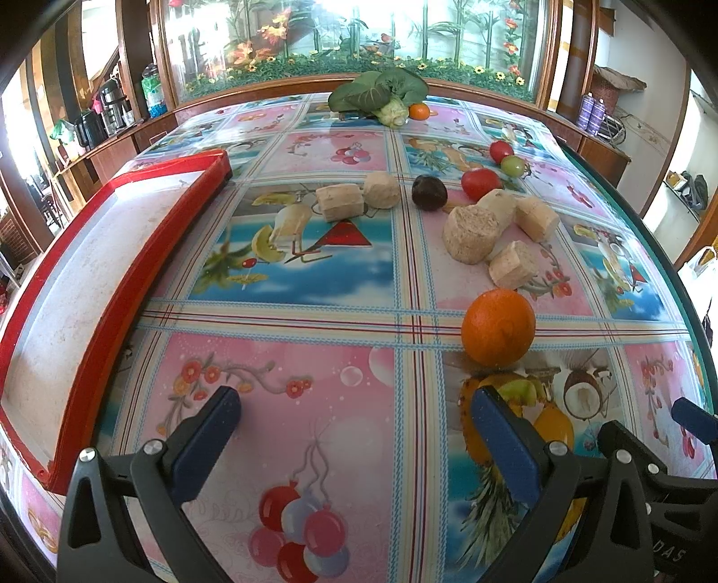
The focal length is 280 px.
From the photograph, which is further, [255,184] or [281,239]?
[255,184]

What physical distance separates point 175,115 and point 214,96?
9.65 inches

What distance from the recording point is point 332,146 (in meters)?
0.264

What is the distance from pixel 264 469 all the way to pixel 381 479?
4.7 cm

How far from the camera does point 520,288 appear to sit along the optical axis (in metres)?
0.148

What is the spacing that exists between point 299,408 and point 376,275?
0.082 metres

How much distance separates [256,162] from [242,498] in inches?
11.46

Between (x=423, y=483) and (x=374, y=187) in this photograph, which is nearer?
(x=423, y=483)

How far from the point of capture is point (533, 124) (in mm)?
360

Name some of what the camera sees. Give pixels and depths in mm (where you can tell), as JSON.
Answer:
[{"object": "red-rimmed tray", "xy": [135, 278], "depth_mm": 121}, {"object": "small orange", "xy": [418, 111], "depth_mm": 326}, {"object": "smaller red fruit", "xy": [501, 150], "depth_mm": 237}, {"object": "red tomato", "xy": [480, 184], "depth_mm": 183}, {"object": "dark plum", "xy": [430, 192], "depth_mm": 175}, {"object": "table", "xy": [636, 280]}]

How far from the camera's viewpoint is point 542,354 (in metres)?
0.122

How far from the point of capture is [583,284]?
0.152 meters

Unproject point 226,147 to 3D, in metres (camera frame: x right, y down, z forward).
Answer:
(-0.170, -0.213, 0.290)

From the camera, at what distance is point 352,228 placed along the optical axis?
0.177 m

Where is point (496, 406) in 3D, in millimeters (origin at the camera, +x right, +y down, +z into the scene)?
(52, 36, 88)

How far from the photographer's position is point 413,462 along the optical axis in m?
0.096

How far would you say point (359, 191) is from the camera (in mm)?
168

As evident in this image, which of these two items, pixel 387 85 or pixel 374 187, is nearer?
pixel 374 187
